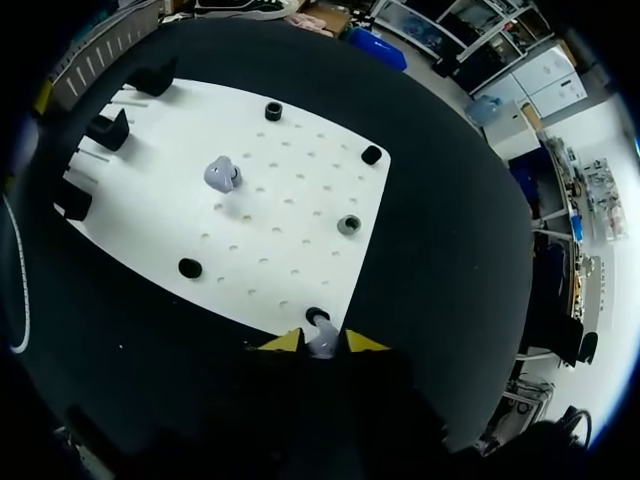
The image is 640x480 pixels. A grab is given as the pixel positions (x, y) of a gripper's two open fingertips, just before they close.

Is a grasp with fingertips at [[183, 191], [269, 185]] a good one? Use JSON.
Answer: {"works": true}

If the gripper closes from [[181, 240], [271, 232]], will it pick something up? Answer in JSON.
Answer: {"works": false, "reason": "misses"}

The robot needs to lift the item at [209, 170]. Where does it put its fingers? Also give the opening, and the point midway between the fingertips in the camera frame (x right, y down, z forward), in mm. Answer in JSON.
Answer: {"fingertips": [[197, 191], [253, 186]], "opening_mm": 35, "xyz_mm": [-58, -37, 111]}

